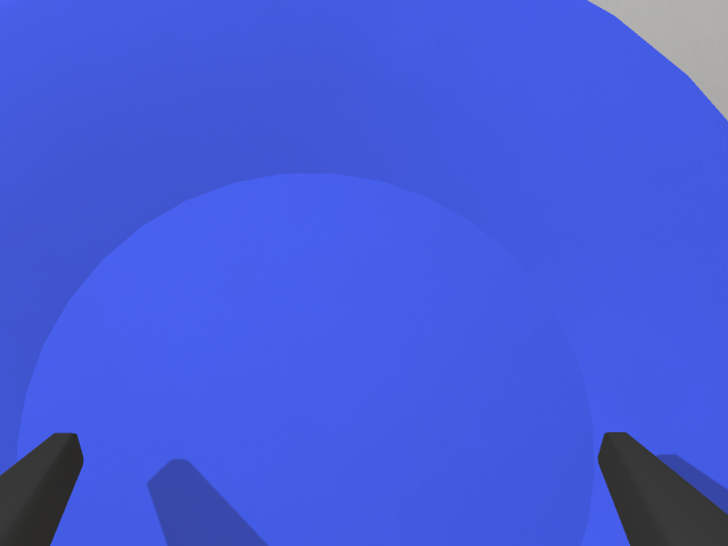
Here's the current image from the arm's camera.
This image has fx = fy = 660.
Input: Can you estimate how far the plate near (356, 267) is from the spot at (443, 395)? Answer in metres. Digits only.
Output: 0.030
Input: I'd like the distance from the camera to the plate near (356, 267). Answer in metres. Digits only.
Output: 0.127
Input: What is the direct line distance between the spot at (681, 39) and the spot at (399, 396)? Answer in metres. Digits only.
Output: 0.094
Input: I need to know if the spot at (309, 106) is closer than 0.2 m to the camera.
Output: yep
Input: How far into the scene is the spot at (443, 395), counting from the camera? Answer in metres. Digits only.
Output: 0.127
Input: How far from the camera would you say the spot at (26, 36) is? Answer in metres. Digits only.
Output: 0.112
